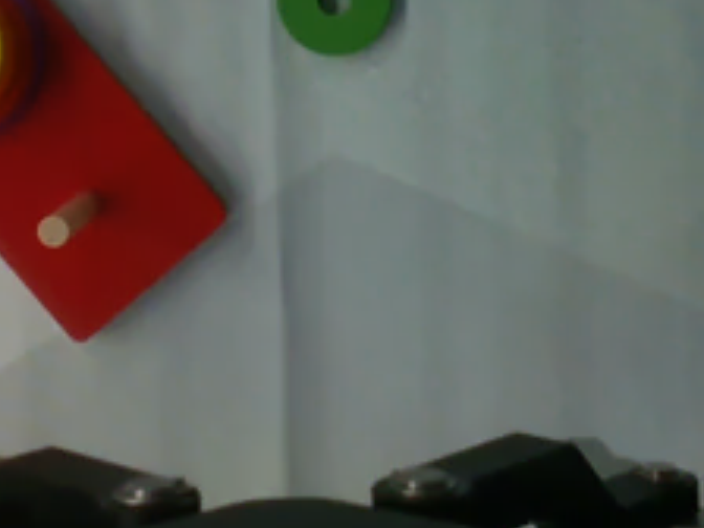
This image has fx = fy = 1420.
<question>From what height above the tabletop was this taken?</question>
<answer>The lens's height over the tabletop is 42.2 cm.</answer>
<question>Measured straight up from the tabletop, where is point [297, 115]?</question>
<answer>Measured up from the tabletop, point [297, 115] is at 0.0 cm.</answer>
